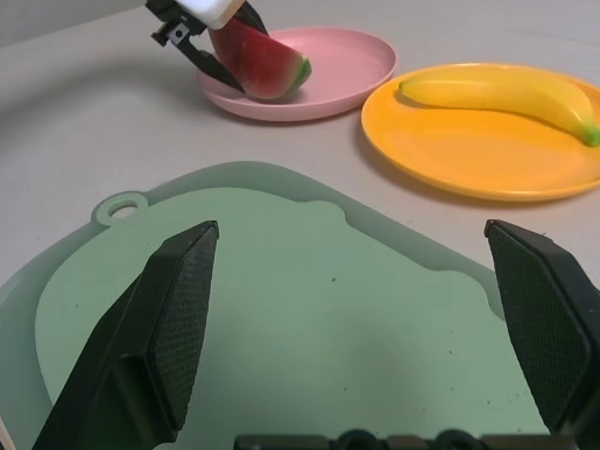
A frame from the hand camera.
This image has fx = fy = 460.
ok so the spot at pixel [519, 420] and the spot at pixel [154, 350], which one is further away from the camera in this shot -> the spot at pixel [519, 420]
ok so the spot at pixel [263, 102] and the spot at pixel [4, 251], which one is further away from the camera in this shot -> the spot at pixel [263, 102]
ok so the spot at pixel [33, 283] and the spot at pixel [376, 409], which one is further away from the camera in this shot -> the spot at pixel [33, 283]
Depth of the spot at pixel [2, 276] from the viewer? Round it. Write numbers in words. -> twenty-nine centimetres
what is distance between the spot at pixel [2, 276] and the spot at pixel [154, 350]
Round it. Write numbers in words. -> twenty-six centimetres
